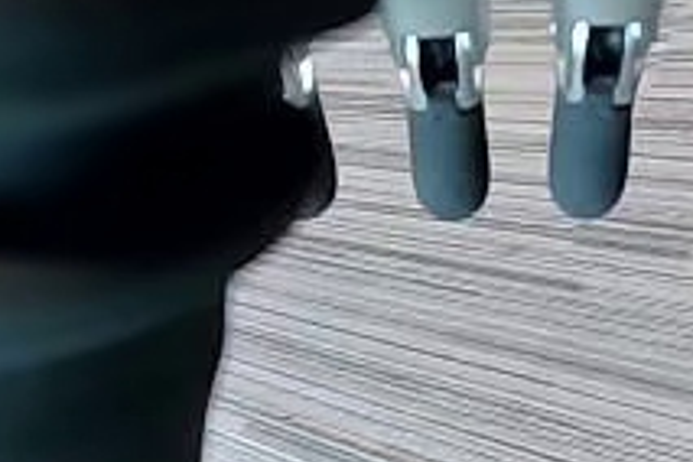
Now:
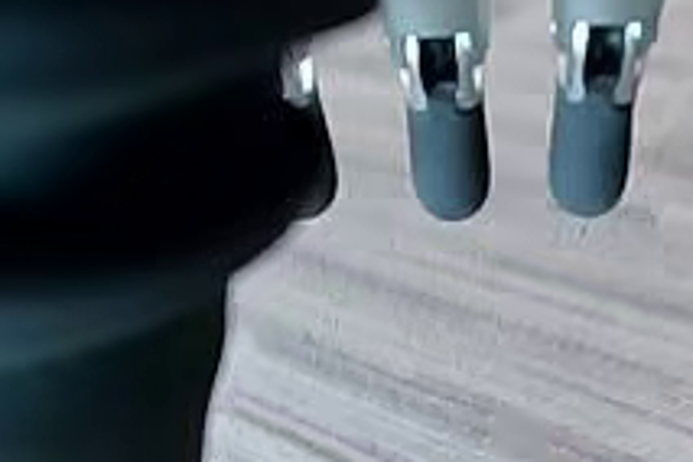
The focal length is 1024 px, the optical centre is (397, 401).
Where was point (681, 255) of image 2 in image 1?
[602, 319]
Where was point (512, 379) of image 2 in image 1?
[460, 442]
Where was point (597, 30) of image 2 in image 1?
on the gripper
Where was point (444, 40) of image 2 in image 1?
on the gripper
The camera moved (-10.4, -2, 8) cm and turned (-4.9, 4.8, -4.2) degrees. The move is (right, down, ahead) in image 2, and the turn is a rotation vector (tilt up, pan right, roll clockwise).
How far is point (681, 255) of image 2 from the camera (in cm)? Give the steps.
Match in image 1: (602, 319)
Lens distortion: small
Corrected for the turn = (602, 319) rotated by (4.9, -4.8, 4.2) degrees = (524, 244)
Parallax in x = 524 - 681 = -157 px
Pixels from centre = 524 - 397 = 127 px
Depth = (focal length * move right - pixels from centre * move ahead) / parallax = (1024 * (-10.4) - 127 * 8) / (-157) = (-10649.6 - 1016) / (-157) = -11665.6 / (-157) = 74.3 cm
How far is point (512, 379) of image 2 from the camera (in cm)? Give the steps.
Match in image 1: (460, 442)
Lens distortion: small
Corrected for the turn = (460, 442) rotated by (4.9, -4.8, 4.2) degrees = (374, 356)
Parallax in x = 374 - 512 = -138 px
Pixels from centre = 374 - 397 = -23 px
Depth = (focal length * move right - pixels from centre * move ahead) / parallax = (1024 * (-10.4) - (-23) * 8) / (-138) = (-10649.6 - (-184)) / (-138) = -10465.6 / (-138) = 75.8 cm
